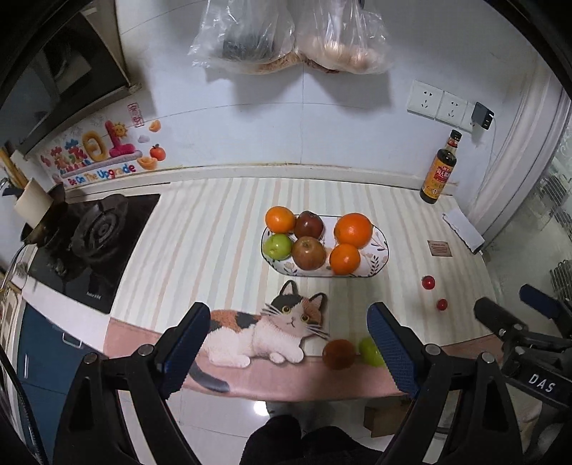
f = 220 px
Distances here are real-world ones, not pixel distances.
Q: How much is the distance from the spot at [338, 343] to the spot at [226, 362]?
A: Somewhere around 20.2 centimeters.
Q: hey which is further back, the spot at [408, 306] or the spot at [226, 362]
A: The spot at [408, 306] is more distant.
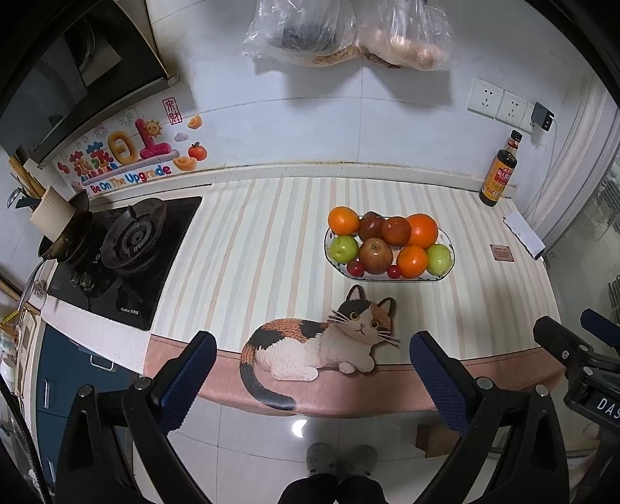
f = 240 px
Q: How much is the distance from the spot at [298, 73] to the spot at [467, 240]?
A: Somewhere around 54.8 centimeters.
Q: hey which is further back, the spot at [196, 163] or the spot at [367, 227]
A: The spot at [196, 163] is more distant.
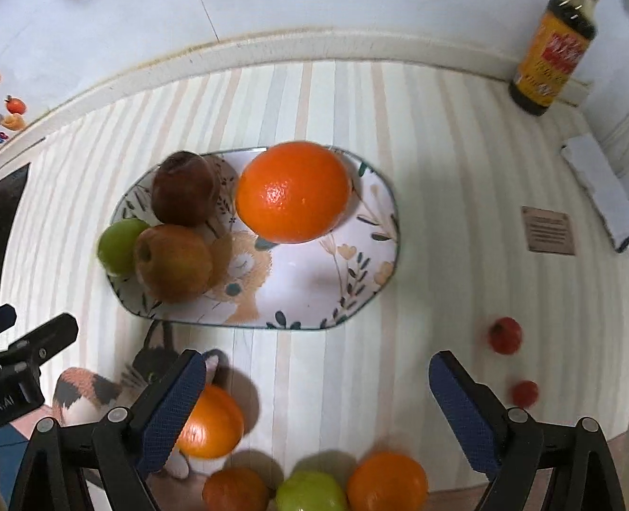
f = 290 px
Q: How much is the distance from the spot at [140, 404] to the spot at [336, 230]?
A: Somewhere around 20.2 centimeters.
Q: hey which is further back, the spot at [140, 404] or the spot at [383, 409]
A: The spot at [383, 409] is more distant.
